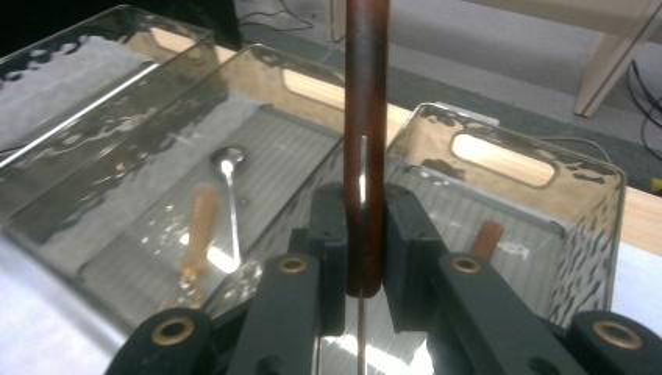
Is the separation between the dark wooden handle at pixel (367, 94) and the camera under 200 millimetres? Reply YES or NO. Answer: YES.
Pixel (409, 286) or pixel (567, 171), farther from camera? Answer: pixel (567, 171)
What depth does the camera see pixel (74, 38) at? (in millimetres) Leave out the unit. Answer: 384
